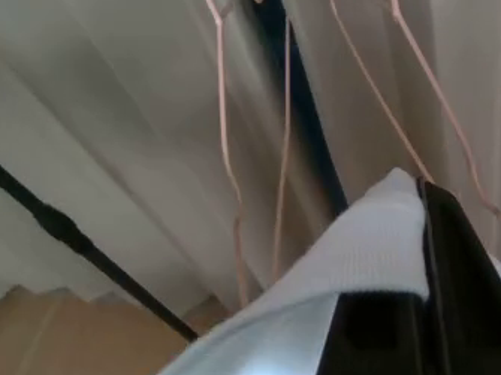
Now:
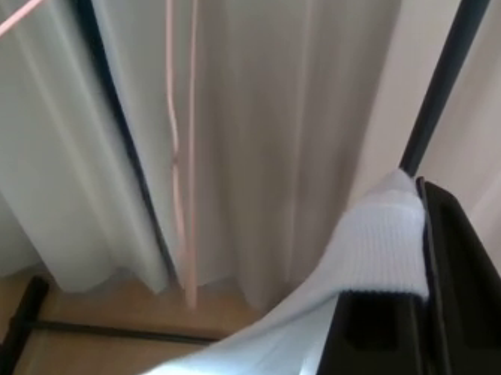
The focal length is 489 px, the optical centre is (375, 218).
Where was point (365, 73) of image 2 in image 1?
out of view
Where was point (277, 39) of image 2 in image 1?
[471, 72]
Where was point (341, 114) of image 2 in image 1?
out of view
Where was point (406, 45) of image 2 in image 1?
out of view
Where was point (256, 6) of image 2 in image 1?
[450, 46]
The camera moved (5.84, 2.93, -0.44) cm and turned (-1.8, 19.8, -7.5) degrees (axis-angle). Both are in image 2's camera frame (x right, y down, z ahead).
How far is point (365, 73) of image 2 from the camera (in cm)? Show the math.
Match in image 1: out of view, so can't triangulate
Depth by eye ≈ 65.4 cm
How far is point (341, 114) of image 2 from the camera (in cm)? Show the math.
Match in image 1: out of view, so can't triangulate
Depth by eye ≈ 74.2 cm
